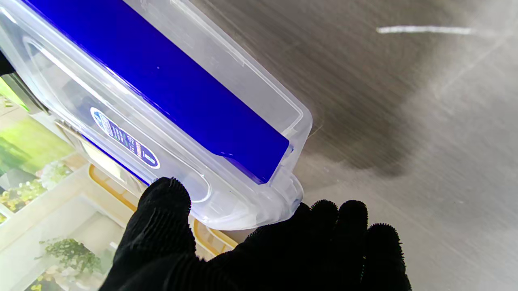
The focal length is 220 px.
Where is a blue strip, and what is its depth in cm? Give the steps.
Location: (209, 126)
Edges: (141, 95), (179, 49)
Size in the image = sqrt((179 - 141)**2 + (95 - 49)**2) = 60 px
Physical size ~ 2.5 cm
Distance = focal length * physical size / size in the image = 220 * 2.5 / 60 = 9.2 cm
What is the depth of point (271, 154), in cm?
9.8
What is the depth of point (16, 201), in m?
0.445
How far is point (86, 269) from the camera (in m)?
0.416
